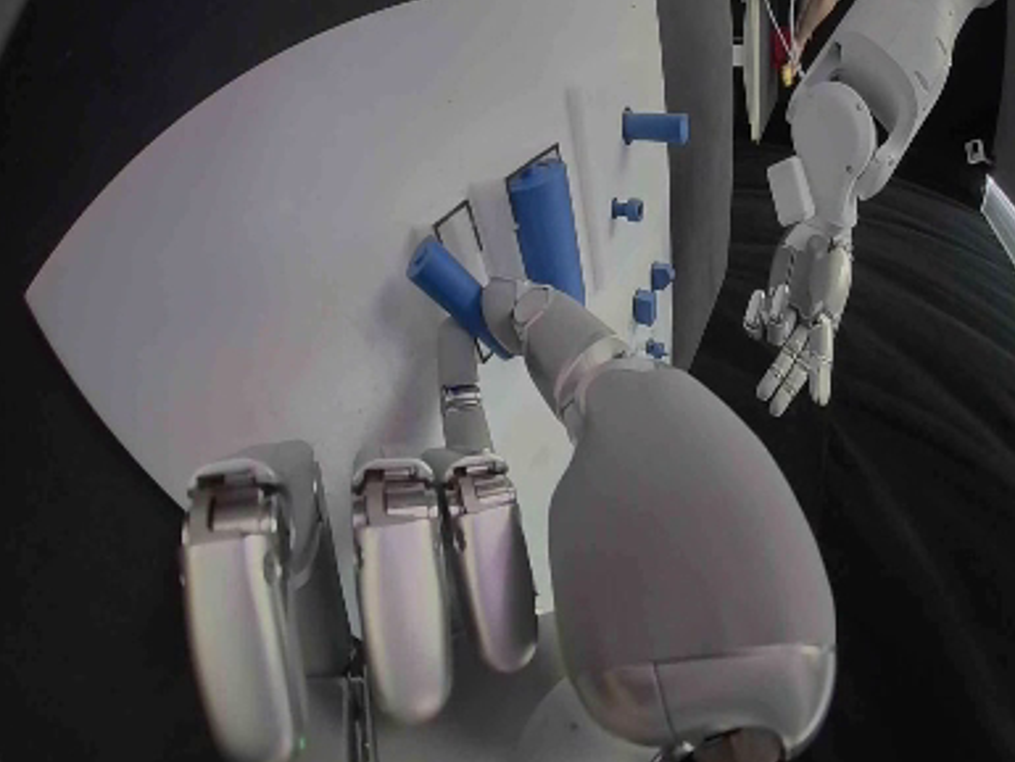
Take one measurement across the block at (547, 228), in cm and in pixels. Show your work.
Real size: about 2.6 cm
Opposite edges: (516, 233), (574, 224)
Apparent size = sqrt((574 - 516)^2 + (233 - 224)^2) = 59 px
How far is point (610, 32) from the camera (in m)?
0.19
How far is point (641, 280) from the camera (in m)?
0.31
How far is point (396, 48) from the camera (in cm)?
9.7
